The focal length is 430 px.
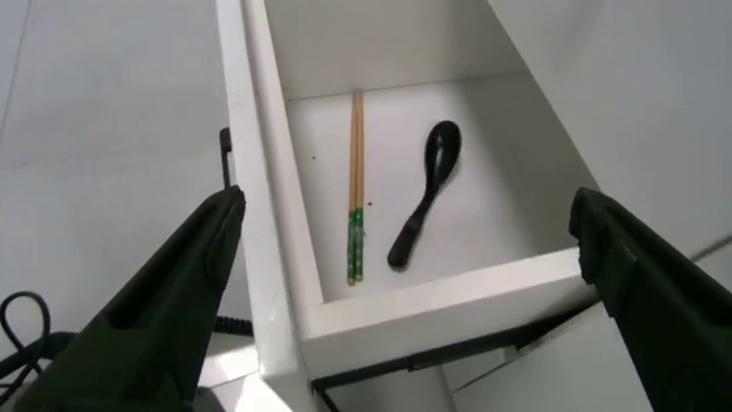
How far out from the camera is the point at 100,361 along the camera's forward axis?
0.07 meters

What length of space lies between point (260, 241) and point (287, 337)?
0.171 ft

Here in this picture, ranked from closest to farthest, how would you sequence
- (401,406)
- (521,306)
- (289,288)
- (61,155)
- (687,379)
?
(687,379)
(289,288)
(521,306)
(401,406)
(61,155)

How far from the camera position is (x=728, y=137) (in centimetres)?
16.5

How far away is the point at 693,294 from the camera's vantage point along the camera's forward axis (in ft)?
0.27

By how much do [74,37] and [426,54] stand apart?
97.7 centimetres

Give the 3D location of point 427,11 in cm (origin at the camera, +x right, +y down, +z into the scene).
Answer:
(6.1, -19.4, 42.4)

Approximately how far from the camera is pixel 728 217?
16.9 centimetres

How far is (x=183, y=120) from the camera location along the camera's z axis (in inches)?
35.78

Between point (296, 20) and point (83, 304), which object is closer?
point (296, 20)

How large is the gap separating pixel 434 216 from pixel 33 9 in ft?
4.01

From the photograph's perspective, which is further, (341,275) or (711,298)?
(341,275)

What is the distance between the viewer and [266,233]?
0.738 ft

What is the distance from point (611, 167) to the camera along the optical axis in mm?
226

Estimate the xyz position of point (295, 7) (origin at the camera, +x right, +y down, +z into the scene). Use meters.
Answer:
(-0.065, -0.181, 0.391)

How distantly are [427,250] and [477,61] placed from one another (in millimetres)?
239

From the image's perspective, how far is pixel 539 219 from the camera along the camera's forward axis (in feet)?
1.40

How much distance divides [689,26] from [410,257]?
0.28 meters

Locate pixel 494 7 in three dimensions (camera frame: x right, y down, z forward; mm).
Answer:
(95, -147, 313)

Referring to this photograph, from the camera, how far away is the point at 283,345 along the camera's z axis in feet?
0.64

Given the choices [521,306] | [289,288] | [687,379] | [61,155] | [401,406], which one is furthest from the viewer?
[61,155]

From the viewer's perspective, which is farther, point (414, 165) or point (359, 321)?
point (414, 165)

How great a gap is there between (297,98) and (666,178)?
1.250ft
